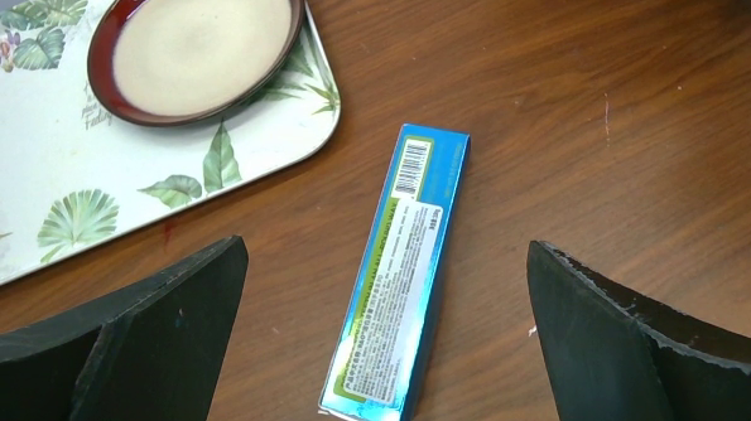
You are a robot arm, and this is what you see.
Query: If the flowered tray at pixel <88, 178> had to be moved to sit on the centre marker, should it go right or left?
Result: Right
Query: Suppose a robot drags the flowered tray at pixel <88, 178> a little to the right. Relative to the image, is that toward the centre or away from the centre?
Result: Toward the centre
